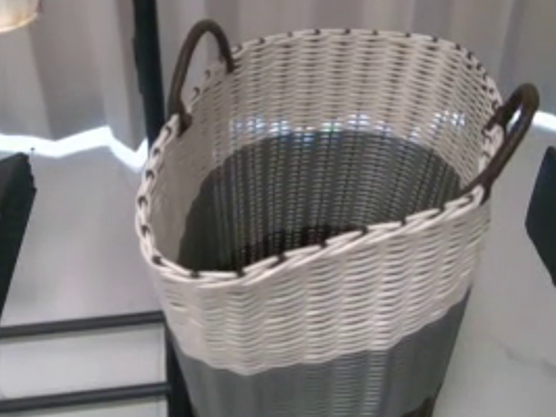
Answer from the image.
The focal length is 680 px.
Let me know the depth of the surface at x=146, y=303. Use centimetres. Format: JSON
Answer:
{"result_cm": 109.5}
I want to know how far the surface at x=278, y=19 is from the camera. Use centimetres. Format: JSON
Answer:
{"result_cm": 139.4}
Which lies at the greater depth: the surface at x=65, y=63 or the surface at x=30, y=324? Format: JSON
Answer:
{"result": "surface at x=65, y=63"}
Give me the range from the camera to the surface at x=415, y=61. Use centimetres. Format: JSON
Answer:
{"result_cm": 89.7}
